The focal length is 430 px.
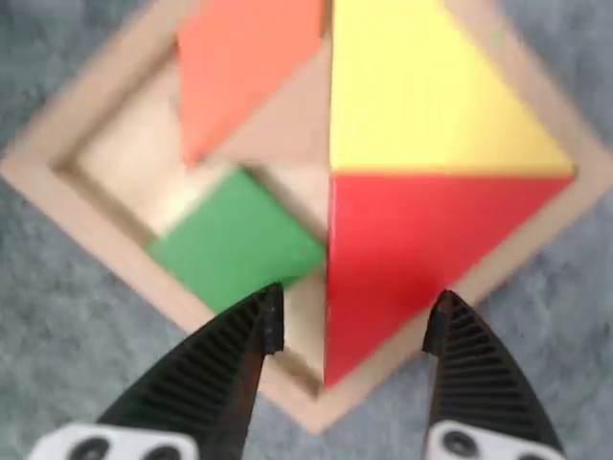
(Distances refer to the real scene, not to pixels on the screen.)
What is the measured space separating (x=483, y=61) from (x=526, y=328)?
8.4cm

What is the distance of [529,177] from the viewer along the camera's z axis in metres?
0.12

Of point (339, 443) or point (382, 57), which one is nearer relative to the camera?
point (382, 57)

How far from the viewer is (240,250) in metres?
0.12

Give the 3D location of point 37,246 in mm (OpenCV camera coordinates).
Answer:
(-80, 5, 124)

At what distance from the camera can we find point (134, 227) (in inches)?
4.79

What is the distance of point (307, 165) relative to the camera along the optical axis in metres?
0.12

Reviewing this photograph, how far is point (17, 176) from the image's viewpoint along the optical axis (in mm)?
113

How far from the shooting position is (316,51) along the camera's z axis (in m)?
0.11

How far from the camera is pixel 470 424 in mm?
79

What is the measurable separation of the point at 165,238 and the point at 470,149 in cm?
8.6

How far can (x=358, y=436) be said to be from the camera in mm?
146

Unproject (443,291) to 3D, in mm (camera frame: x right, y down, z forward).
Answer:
(35, 17, 118)

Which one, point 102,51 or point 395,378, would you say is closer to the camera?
point 102,51

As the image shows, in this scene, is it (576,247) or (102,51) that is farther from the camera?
(576,247)

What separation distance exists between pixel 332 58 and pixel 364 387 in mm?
95

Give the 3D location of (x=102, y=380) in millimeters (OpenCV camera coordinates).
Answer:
(-67, 47, 136)

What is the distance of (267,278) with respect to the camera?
12.2 cm

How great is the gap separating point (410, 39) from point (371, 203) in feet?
0.14

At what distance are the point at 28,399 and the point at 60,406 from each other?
1.0 cm

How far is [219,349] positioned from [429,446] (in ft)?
0.16
